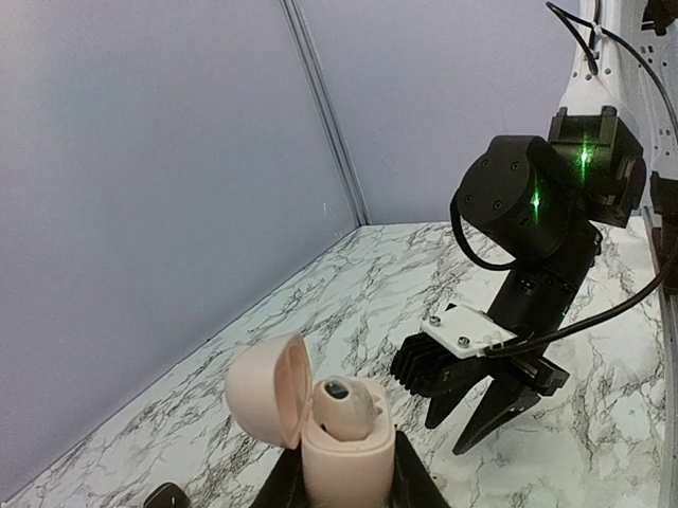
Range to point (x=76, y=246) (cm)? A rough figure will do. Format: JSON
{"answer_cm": 48}
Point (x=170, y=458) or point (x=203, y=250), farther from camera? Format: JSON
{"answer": "point (x=203, y=250)"}
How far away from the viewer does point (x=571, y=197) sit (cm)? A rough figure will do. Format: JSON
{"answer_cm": 20}
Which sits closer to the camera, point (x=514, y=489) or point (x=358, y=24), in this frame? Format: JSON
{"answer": "point (x=514, y=489)"}
